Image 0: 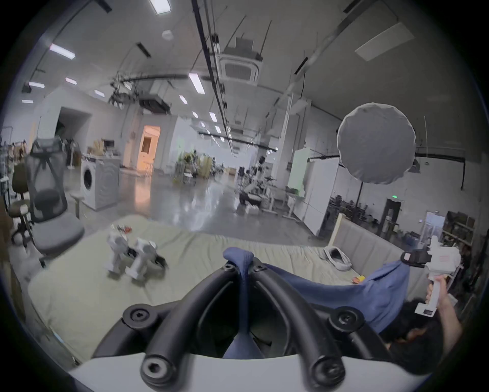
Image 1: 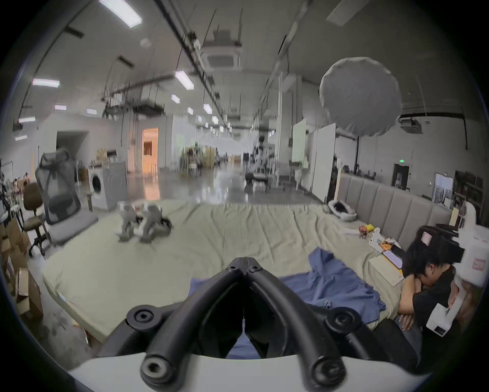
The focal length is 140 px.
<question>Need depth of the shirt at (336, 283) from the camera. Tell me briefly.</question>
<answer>Close to 41 centimeters.</answer>
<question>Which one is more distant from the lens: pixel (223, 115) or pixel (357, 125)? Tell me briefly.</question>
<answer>Pixel (223, 115) is further.</answer>
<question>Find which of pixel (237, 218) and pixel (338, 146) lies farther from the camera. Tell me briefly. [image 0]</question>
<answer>The farther one is pixel (237, 218).</answer>
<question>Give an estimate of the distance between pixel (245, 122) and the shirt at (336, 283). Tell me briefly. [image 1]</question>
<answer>Best guess: 805 centimeters.</answer>
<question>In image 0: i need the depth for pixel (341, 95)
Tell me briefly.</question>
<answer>Looks like 392 centimeters.</answer>
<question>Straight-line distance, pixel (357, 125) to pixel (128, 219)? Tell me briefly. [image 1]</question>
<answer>Somewhere around 199 centimeters.</answer>
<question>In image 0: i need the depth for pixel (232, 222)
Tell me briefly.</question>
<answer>Maybe 291 centimeters.</answer>
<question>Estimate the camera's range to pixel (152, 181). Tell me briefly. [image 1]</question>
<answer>443 centimeters.</answer>
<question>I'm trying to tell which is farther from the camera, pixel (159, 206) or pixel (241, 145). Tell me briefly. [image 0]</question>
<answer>Pixel (241, 145), I'd say.</answer>
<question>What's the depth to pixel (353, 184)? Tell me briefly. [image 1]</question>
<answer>Pixel (353, 184) sits about 103 centimeters away.</answer>
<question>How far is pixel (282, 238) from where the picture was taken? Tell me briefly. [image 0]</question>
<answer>Maybe 262 centimeters.</answer>
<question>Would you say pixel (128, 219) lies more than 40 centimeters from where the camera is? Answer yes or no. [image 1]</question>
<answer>Yes</answer>
